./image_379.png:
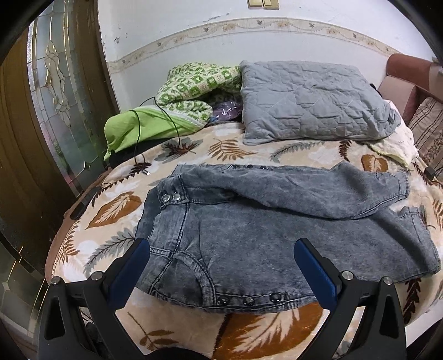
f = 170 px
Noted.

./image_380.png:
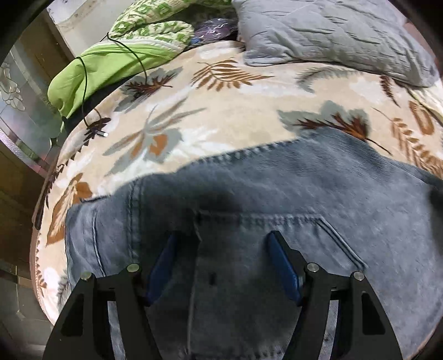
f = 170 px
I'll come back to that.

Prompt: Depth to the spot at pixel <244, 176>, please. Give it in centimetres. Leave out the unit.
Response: 12.3

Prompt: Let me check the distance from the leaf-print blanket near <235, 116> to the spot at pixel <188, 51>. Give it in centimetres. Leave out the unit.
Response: 32.1

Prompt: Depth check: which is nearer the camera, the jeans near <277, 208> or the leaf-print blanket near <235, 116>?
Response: jeans

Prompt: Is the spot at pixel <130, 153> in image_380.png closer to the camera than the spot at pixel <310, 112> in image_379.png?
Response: Yes.

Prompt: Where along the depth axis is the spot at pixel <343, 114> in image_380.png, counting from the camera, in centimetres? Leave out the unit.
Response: 17.6

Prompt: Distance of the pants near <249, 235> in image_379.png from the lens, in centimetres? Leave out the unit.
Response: 24.9

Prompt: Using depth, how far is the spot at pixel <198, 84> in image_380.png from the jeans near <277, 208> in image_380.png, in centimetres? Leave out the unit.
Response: 26.0

